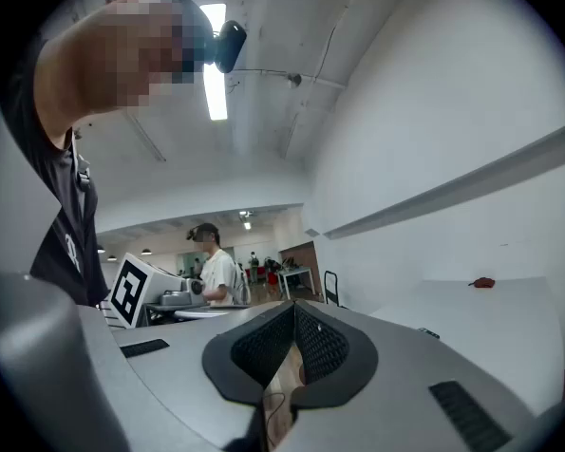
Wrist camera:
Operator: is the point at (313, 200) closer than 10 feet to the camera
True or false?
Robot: true
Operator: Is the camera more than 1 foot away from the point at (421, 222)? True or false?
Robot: true
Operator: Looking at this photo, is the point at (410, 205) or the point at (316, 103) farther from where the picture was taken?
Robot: the point at (316, 103)
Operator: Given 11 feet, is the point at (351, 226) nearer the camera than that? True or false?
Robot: true
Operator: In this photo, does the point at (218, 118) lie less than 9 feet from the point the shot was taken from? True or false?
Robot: true
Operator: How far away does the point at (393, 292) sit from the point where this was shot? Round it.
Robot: 4 feet
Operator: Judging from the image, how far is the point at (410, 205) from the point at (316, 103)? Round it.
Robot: 5 feet
